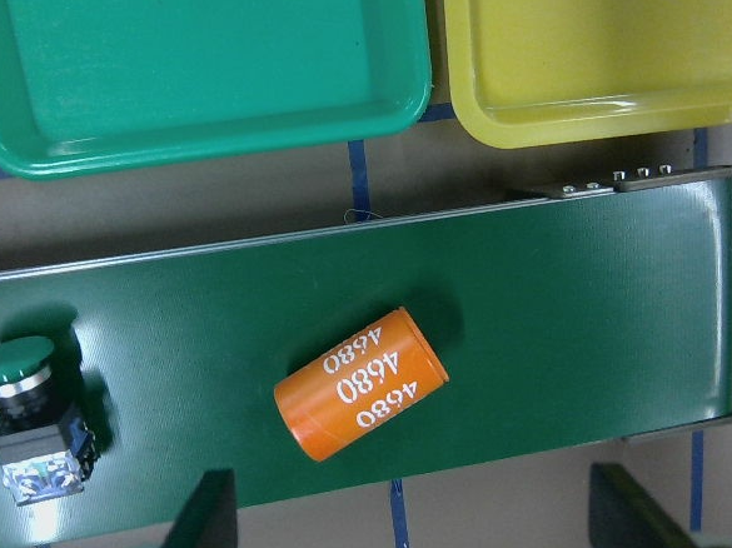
What's the camera depth reading for the spot at pixel <551, 244>? Give it in metres.
Answer: 0.319
Depth to the spot at pixel <621, 347>, please. Give it in metres.
Answer: 0.338
Camera distance of the spot at pixel <537, 519>? Give it in metres.
Answer: 0.443
How much is the distance from the spot at pixel <519, 441> to the spot at pixel <59, 446>? Give it in metres.
Answer: 0.246
Tell me if the spot at pixel <496, 228> is beyond 0.4 m from the camera. Return a boolean.
Answer: False
Which has the lower depth value, the spot at pixel <519, 441> or the spot at pixel <59, 446>?
Answer: spot at pixel <59, 446>
I'm wondering how far the spot at pixel <537, 519> is from the spot at pixel <551, 244>. Give it in metres.
Answer: 0.240
What's the camera depth reading for the spot at pixel <493, 284>? Give it in metres.
Answer: 0.319
